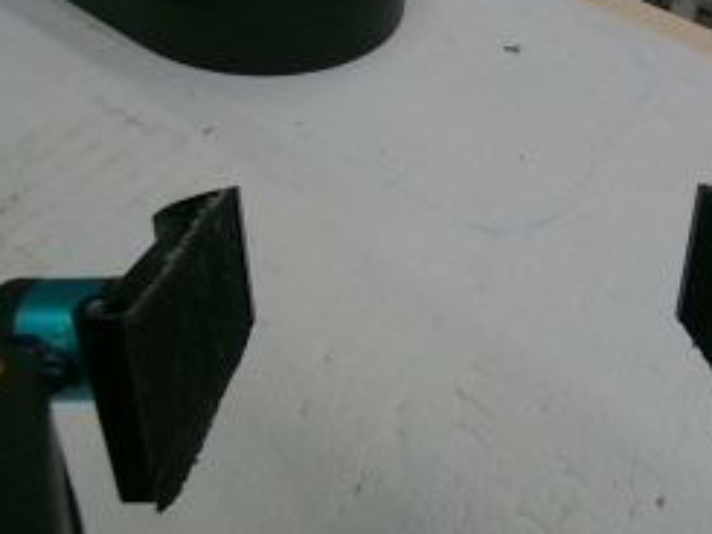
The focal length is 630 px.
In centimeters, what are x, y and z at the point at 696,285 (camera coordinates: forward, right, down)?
(11.2, 6.3, 0.4)

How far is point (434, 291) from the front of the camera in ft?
0.707

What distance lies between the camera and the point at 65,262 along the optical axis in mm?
216

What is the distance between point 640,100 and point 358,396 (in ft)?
0.699

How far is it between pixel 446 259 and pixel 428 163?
5.1cm

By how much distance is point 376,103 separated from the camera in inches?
11.10

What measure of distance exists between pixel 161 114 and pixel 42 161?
0.160ft

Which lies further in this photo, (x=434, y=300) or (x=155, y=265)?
(x=434, y=300)

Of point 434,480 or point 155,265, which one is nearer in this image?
point 155,265

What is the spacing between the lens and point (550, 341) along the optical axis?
0.672 feet

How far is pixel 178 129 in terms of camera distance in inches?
10.32

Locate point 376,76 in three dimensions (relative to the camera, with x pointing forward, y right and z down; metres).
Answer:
(0.295, 0.010, -0.089)

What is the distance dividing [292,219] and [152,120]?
79mm

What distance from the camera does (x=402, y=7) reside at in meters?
0.317

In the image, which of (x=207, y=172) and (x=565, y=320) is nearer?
(x=565, y=320)

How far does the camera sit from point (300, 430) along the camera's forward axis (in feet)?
0.595

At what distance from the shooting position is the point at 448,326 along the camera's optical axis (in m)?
0.207

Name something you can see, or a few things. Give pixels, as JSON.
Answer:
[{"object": "tray", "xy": [193, 1]}]
